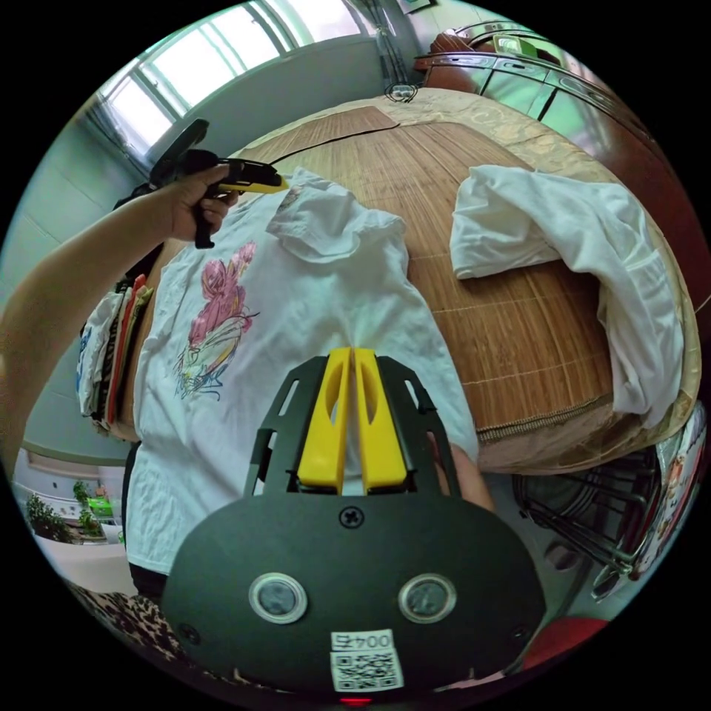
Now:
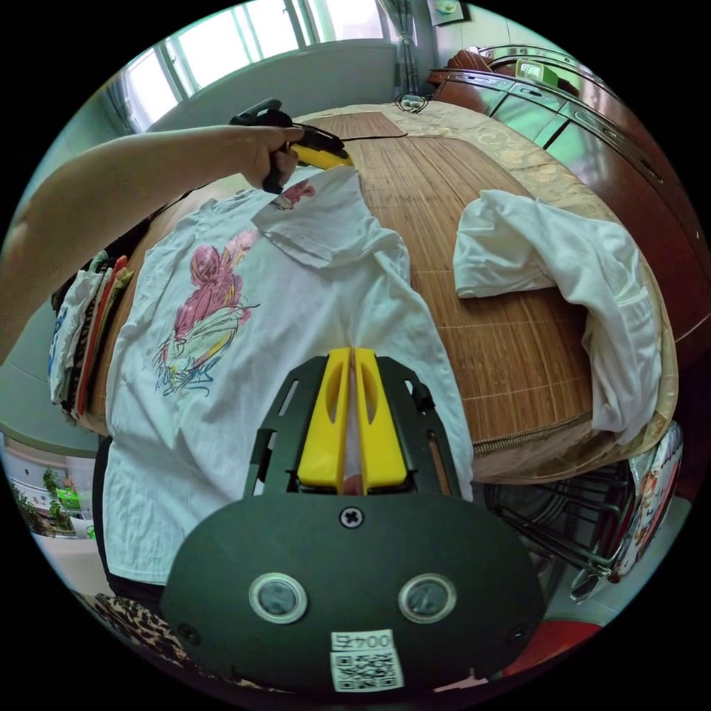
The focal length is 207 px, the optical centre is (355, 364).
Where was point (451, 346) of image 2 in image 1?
[451, 330]
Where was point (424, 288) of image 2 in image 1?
[422, 273]
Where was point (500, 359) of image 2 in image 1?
[505, 340]
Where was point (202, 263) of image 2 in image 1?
[211, 277]
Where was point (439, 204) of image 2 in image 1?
[434, 188]
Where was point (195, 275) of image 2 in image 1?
[206, 289]
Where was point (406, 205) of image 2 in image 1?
[401, 194]
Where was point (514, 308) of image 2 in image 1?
[518, 285]
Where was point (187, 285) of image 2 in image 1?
[199, 299]
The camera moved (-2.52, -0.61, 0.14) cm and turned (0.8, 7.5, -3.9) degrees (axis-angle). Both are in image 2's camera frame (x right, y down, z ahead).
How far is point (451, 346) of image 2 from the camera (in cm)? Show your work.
Same point in image 1: (451, 330)
Lens distortion: small
Corrected for the turn = (451, 330) rotated by (-0.8, -7.5, 3.9) degrees = (422, 340)
Shift in x = 422 - 451 = -29 px
Pixels from centre = 422 - 355 = 67 px
Depth = (focal length · move right - pixels from centre · move ahead) / shift = (207 · (-2.52) - 67 · 0.14) / (-29) = (-521.64 - 9.38) / (-29) = -531.02 / (-29) = 18.3 cm
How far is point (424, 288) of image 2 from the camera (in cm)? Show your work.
Same point in image 1: (422, 273)
Lens distortion: too large to triangulate
Depth by eye ≈ 20.4 cm
